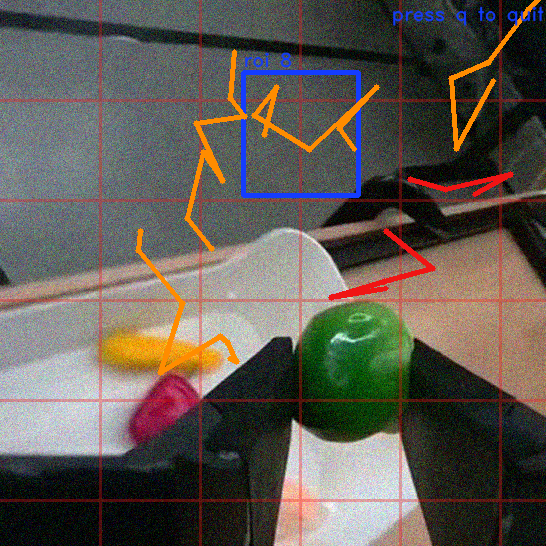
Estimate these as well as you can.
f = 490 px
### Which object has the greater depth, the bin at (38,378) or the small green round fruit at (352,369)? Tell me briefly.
The bin is deeper.

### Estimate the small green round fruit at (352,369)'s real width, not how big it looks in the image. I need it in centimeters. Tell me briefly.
Maybe 2.2 centimetres.

